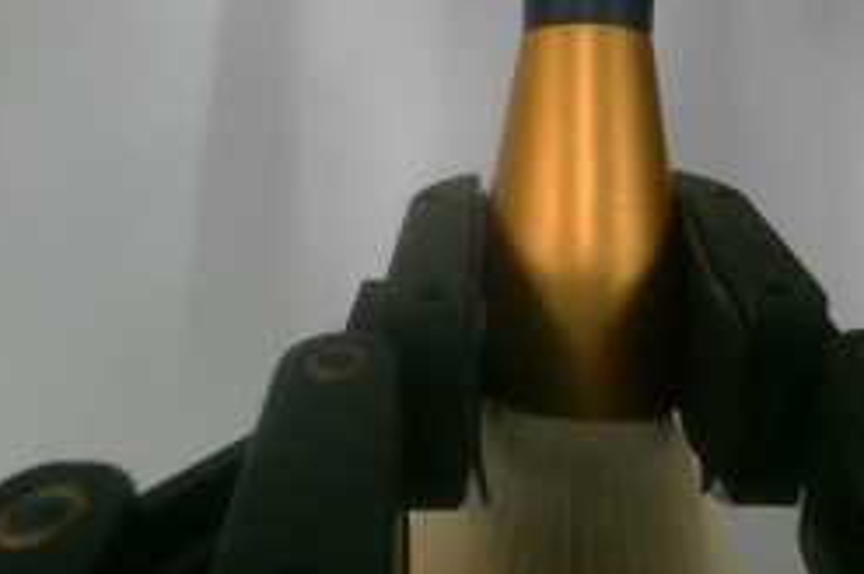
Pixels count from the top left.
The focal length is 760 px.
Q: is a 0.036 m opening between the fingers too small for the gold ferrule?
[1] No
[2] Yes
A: [1] No
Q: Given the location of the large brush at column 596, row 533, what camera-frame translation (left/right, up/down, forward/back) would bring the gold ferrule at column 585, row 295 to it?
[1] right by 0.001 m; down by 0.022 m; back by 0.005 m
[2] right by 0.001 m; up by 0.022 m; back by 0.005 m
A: [1] right by 0.001 m; down by 0.022 m; back by 0.005 m
